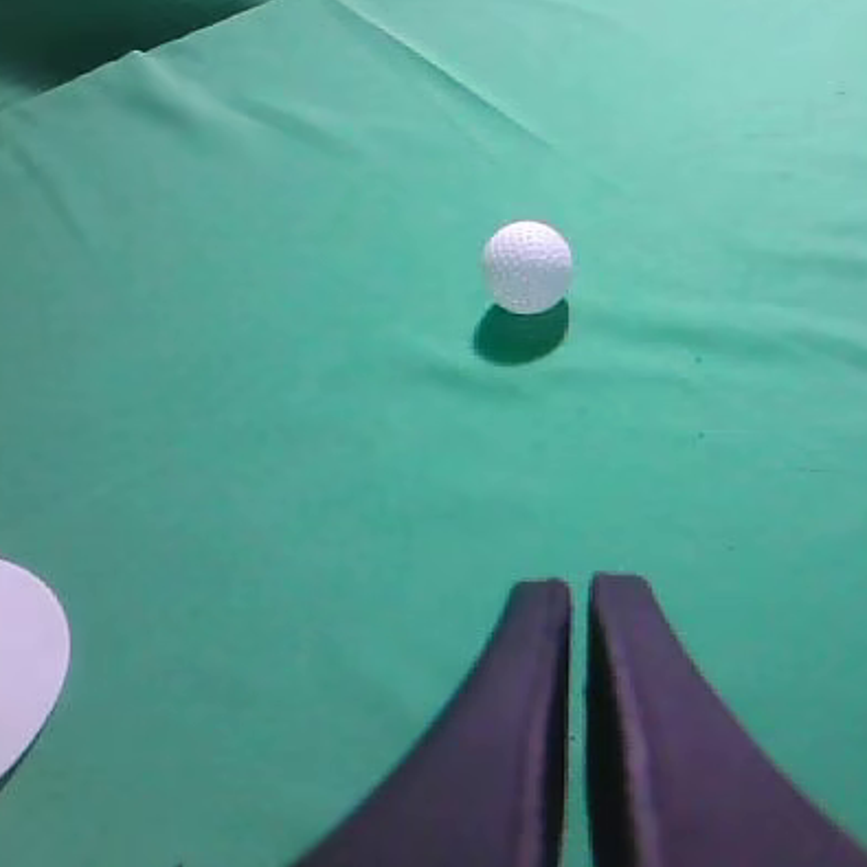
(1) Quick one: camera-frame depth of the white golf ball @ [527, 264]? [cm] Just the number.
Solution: 44.3
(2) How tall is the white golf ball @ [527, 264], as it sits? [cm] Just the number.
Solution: 4.0
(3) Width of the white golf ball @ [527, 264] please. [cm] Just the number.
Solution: 3.7
